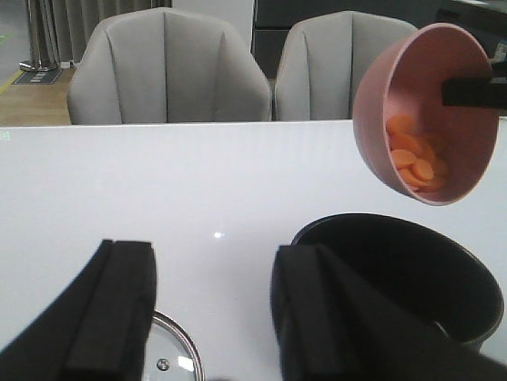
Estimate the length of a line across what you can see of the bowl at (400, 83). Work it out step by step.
Physical size ≈ 13.1 cm
Edges: (397, 190), (461, 29)
Apparent size = √((461 - 397)² + (190 - 29)²) = 173 px
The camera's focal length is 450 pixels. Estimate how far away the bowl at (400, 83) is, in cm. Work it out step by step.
Distance from the camera = focal length · physical size / apparent size = 450 · 13.1 / 173 = 34.1 cm
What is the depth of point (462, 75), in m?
0.36
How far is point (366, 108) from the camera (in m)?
0.32
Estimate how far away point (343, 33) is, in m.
1.20
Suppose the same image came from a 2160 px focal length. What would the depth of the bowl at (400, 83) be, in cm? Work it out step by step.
Distance from the camera = focal length · physical size / apparent size = 2160 · 13.1 / 173 = 163.6 cm
